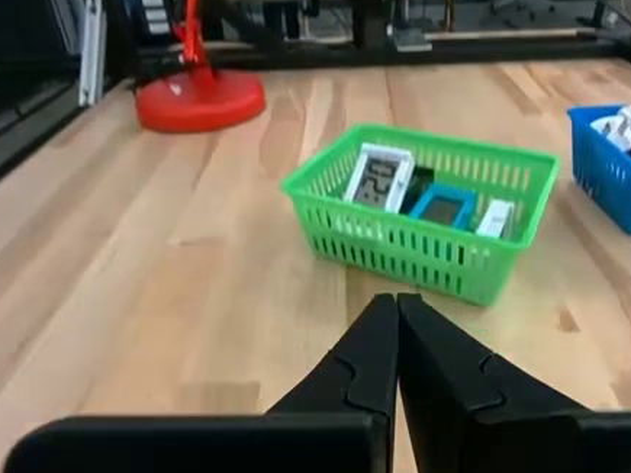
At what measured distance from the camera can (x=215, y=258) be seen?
1.120 ft

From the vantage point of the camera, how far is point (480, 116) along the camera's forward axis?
1.659 feet

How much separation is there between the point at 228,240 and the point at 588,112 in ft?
0.987

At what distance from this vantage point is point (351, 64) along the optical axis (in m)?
0.686

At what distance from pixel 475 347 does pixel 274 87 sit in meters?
0.608

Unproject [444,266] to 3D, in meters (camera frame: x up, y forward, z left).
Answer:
(-0.017, 0.263, -0.073)

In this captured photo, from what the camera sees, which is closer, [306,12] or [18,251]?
[18,251]

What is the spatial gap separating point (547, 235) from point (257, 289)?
0.209m

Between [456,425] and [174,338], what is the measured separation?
0.244 metres

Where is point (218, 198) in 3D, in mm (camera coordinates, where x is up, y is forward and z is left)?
(32, 409, 81)

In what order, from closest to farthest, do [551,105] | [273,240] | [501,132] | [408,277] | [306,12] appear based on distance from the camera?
[408,277], [273,240], [501,132], [551,105], [306,12]

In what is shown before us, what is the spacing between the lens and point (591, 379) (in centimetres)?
22.9

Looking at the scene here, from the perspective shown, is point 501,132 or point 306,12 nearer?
point 501,132

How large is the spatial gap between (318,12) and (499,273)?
149.1 cm

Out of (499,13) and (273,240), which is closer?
(273,240)

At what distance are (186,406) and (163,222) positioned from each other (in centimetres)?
17.9

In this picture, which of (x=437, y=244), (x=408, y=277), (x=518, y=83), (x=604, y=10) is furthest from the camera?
(x=604, y=10)

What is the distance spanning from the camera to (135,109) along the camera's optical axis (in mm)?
604

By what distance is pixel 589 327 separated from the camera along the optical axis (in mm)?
256

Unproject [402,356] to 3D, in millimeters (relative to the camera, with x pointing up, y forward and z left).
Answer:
(-23, 89, -17)

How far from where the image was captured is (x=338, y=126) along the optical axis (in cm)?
51.0

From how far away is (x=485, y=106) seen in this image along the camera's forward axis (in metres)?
0.528

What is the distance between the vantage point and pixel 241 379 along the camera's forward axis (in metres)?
0.254
